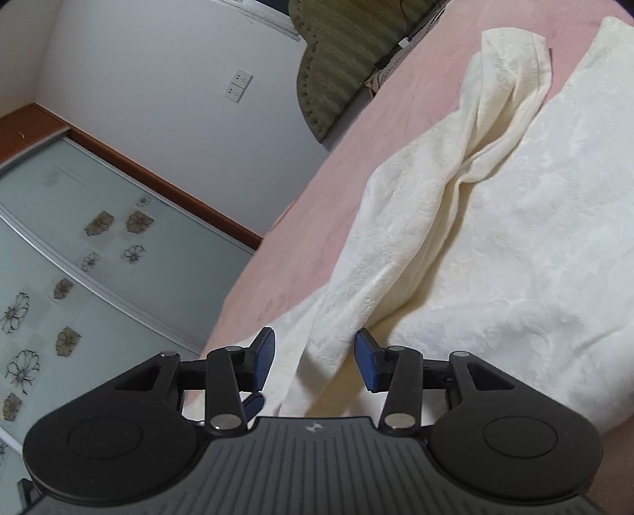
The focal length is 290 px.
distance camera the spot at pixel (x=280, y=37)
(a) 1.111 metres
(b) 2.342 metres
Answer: (a) 1.111 metres
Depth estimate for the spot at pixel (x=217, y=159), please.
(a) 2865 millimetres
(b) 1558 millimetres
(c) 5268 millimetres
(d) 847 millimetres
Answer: (b) 1558 millimetres
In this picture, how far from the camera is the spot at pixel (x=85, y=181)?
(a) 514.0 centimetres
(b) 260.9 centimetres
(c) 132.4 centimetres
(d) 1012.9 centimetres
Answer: (c) 132.4 centimetres
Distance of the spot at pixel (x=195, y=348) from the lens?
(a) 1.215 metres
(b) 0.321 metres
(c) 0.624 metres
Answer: (a) 1.215 metres
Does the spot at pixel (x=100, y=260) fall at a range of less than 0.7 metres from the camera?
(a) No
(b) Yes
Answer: (a) No
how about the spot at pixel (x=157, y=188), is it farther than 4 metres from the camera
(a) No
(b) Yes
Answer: (a) No
